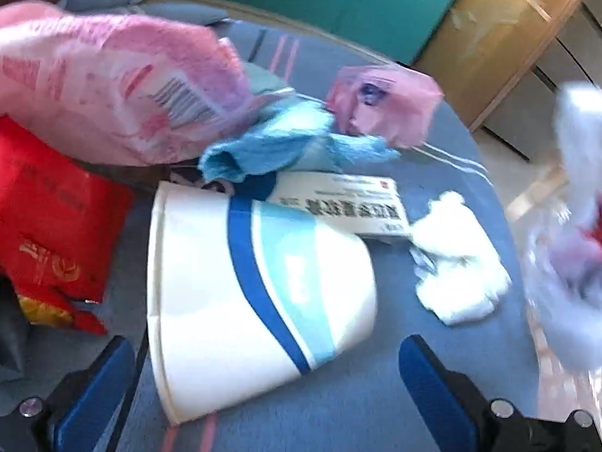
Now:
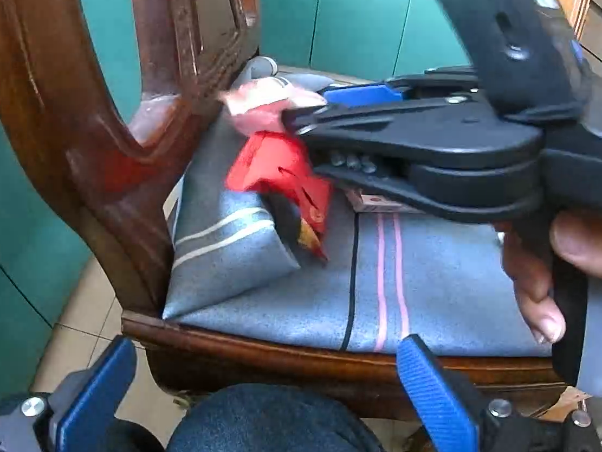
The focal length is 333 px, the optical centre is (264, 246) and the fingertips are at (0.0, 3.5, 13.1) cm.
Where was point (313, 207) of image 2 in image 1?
[59, 258]
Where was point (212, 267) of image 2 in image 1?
out of view
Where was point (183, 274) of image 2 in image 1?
out of view
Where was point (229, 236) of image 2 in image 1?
out of view
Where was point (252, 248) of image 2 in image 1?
out of view
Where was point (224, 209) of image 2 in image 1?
out of view
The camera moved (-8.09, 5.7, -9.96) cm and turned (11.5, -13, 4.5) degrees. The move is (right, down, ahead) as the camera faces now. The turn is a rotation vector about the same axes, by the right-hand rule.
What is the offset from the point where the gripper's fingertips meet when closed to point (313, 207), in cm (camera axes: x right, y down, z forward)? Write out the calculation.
Match in image 1: (59, 258)
Lens distortion: too large to triangulate
Estimated depth ≈ 20.8 cm
Right of the camera = (x - centre x) * depth / focal length = (313 - 264) * 20.8 / 333 = 3.1 cm
Down from the camera = (y - centre y) * depth / focal length = (207 - 246) * 20.8 / 333 = -2.4 cm
Offset = (right, down, depth) - fingertips = (3.1, -2.4, 20.8) - (0.0, 3.5, 13.1) = (3.1, -5.9, 7.7) cm
Would the fingertips close on that exact spot? no
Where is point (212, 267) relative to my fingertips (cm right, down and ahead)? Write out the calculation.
Match in image 1: out of view, so can't triangulate
Estimated depth ≈ 18.4 cm
Right of the camera = (x - centre x) * depth / focal length = (212 - 264) * 18.4 / 333 = -2.9 cm
Down from the camera = (y - centre y) * depth / focal length = (267 - 246) * 18.4 / 333 = 1.2 cm
Offset = (right, down, depth) - fingertips = (-2.9, 1.2, 18.4) - (0.0, 3.5, 13.1) = (-2.9, -2.3, 5.3) cm
Would the fingertips close on that exact spot? no
